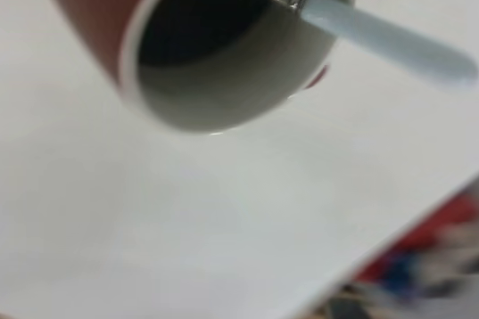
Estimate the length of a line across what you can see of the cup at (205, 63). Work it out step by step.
Actual size ≈ 8.3 cm
Edges: (100, 63), (323, 63)
Size in the image = 323 − 100 = 223 px
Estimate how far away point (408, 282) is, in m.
1.532
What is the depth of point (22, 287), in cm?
40.8
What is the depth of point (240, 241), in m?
0.509
